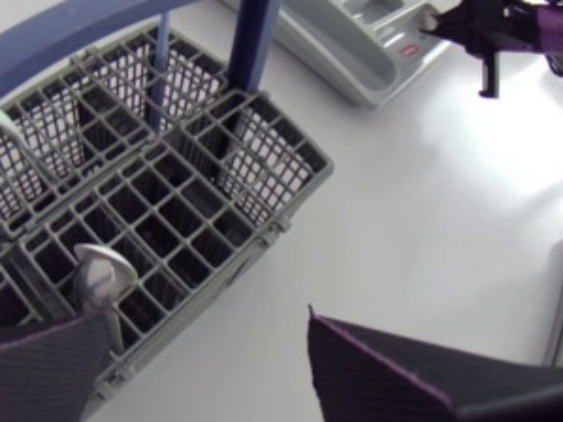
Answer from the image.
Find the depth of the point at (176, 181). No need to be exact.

8 inches

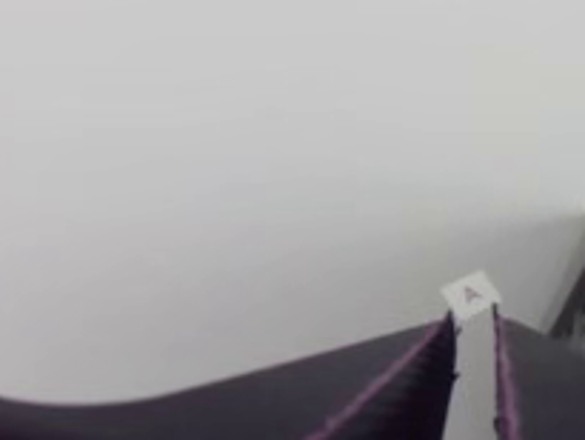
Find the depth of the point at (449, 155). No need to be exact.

10 inches

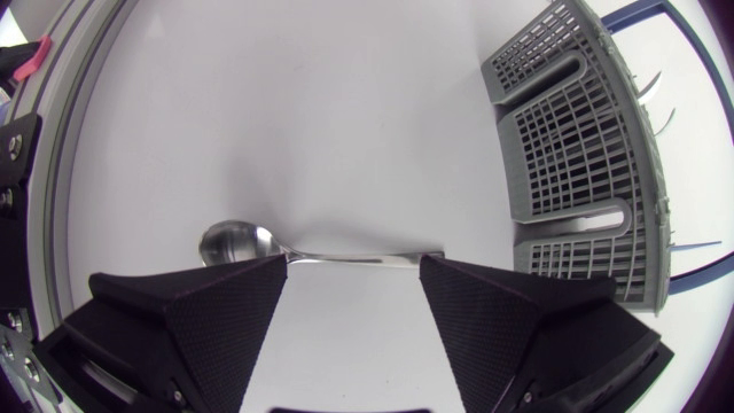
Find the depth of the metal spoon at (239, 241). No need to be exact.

4 inches

